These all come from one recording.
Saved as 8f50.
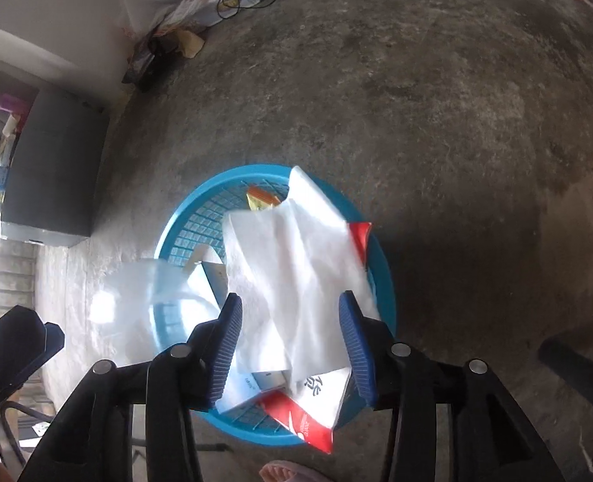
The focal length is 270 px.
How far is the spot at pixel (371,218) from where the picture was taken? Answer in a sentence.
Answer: In camera coordinates, the spot at pixel (371,218) has a depth of 391 mm.
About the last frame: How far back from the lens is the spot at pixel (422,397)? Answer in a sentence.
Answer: The depth of the spot at pixel (422,397) is 58 mm.
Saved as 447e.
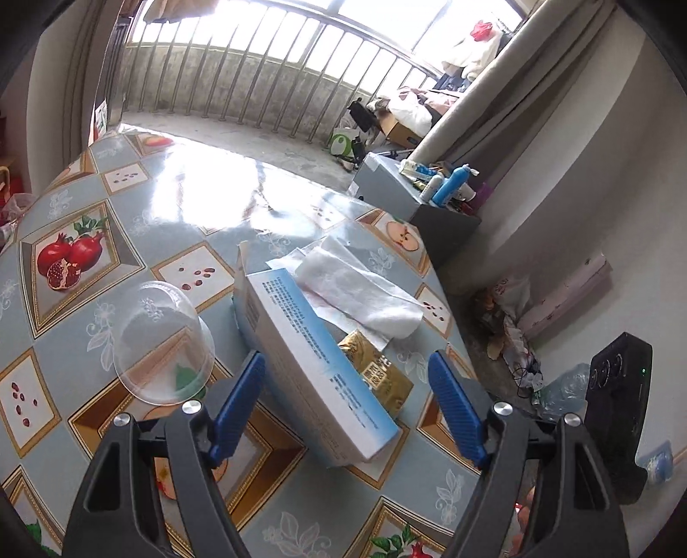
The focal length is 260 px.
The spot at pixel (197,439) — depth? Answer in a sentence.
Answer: From the lens, the spot at pixel (197,439) is about 60 mm away.
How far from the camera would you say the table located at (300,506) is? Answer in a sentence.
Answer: In this image, the depth of the table located at (300,506) is roughly 137 mm.
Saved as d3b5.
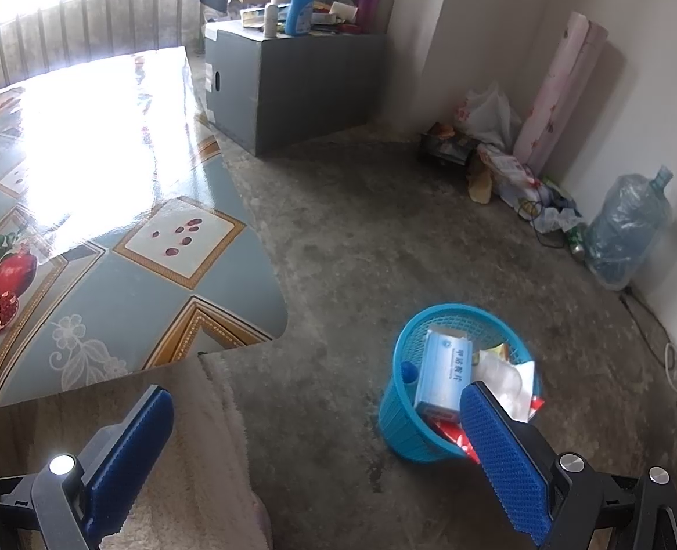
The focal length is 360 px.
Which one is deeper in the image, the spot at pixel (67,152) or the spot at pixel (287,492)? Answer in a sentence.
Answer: Between the spot at pixel (287,492) and the spot at pixel (67,152), the more distant from the lens is the spot at pixel (287,492).
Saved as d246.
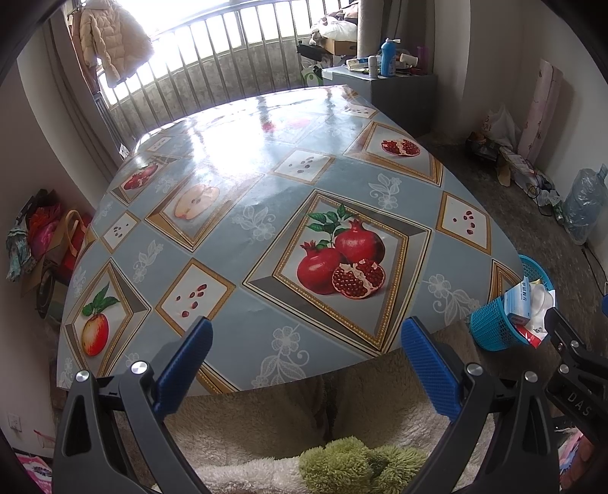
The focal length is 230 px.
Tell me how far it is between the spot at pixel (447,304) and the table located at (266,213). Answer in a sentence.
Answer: The spot at pixel (447,304) and the table located at (266,213) are 199 mm apart.
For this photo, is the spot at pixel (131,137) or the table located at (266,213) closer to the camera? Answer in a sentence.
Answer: Comparing how far the spot at pixel (131,137) and the table located at (266,213) are from the camera, the nearer is the table located at (266,213).
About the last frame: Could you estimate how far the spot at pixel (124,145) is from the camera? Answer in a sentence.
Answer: The camera depth at the spot at pixel (124,145) is 1163 mm.
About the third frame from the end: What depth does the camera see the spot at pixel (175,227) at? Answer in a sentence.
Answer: The spot at pixel (175,227) appears at a camera distance of 234 mm.
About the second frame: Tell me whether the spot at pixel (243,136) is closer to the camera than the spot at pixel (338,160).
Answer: yes
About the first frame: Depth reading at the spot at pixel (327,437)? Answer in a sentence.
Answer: The photo places the spot at pixel (327,437) at a depth of 148 mm.
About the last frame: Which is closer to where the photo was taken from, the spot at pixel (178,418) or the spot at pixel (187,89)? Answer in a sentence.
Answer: Of the spot at pixel (187,89) and the spot at pixel (178,418), the one nearer the lens is the spot at pixel (178,418).
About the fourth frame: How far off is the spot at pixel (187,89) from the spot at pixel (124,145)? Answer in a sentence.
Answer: The vector from the spot at pixel (124,145) to the spot at pixel (187,89) has a length of 894 mm.
